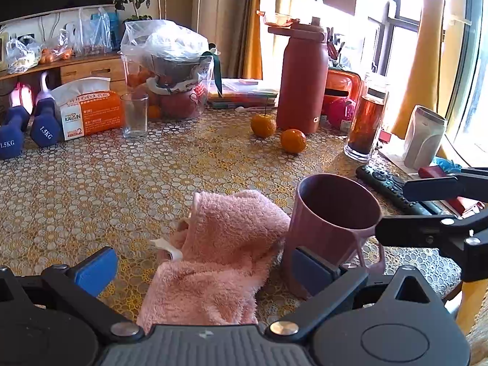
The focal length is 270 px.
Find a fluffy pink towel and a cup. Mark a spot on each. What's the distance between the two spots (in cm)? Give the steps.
Fluffy pink towel: pixel (229, 244), depth ~ 23.6 cm
Cup: pixel (134, 103), depth ~ 47.7 cm
Difference in the image plane ~ 25.3 cm
Depth difference = 47.7 - 23.6 = 24.1 cm
Total distance = sqrt(difference in the image plane**2 + depth difference**2) = sqrt(25.3**2 + 24.1**2) = 34.9 cm
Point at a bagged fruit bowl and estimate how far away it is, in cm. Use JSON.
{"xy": [168, 60], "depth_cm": 50.5}
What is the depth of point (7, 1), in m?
1.123
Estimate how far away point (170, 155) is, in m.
0.467
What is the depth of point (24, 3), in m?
1.191
